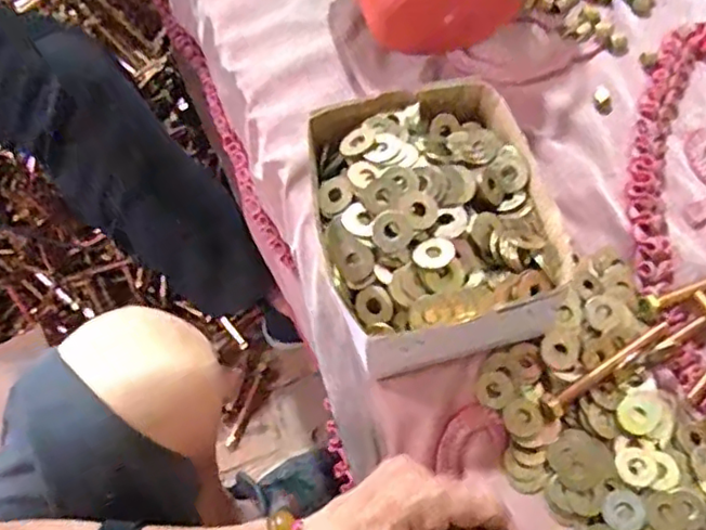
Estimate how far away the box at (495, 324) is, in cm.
45.4
